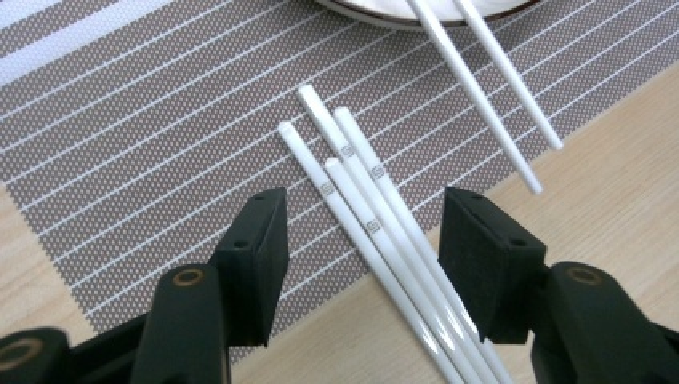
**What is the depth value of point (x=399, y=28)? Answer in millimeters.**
137

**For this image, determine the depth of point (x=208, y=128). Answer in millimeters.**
153

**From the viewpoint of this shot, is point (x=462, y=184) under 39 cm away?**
yes

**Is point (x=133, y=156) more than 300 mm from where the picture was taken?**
no

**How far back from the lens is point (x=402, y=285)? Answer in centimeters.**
15.1

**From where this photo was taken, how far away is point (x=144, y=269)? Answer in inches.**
5.7

